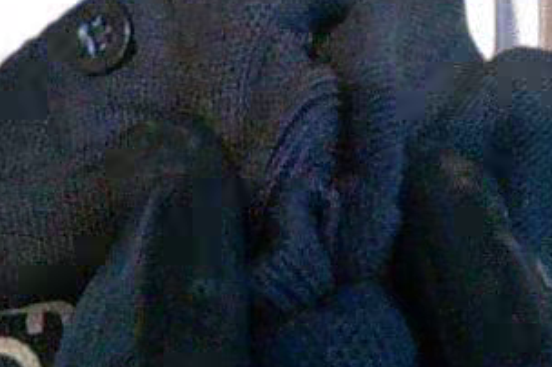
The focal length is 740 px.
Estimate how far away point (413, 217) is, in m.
0.08
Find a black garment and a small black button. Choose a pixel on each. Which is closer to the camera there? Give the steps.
Black garment: at (320, 62), depth ≈ 9.3 cm
Small black button: at (95, 40), depth ≈ 11.3 cm
Depths: 9.3 < 11.3
Closer: black garment
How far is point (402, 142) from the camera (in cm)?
8.6
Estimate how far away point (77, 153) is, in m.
0.10
